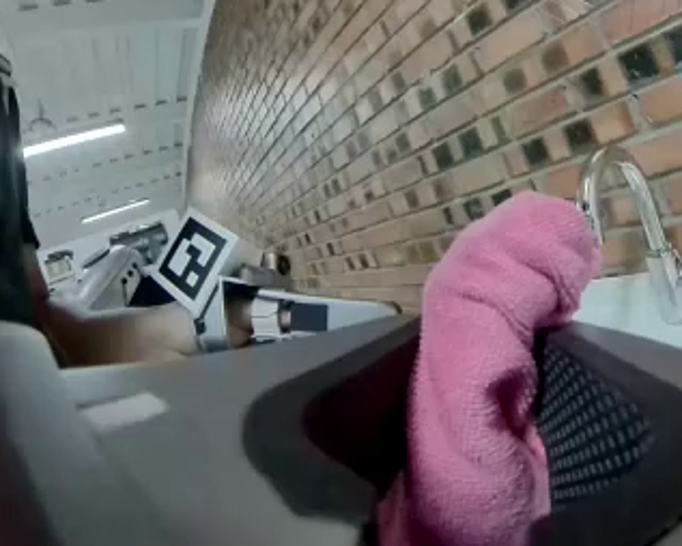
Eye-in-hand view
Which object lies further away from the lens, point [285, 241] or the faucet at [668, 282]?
Point [285, 241].
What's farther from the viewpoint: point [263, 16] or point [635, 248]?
Point [263, 16].
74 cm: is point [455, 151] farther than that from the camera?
No.
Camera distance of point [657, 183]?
Roughly 27.3 cm.
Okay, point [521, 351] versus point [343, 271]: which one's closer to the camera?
Point [521, 351].
